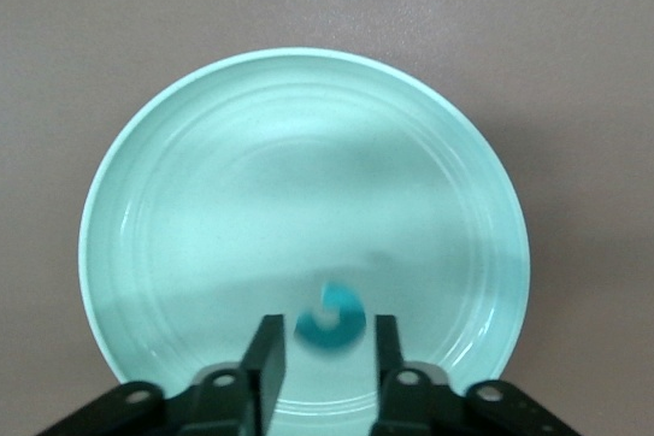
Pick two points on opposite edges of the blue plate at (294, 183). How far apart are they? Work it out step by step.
Real size ≈ 19.4 cm
Edges: (106, 154), (514, 342)
Size in the image = √((514 - 106)² + (342 - 154)²) = 449 px
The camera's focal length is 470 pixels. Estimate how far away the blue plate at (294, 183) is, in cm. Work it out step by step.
Depth = focal length · real size / size in the image = 470 · 19.4 / 449 = 20.3 cm
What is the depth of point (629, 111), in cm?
21.3
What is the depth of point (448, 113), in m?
0.191
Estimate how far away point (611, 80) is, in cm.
21.1
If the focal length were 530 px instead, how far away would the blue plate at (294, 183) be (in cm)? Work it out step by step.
Depth = focal length · real size / size in the image = 530 · 19.4 / 449 = 22.9 cm
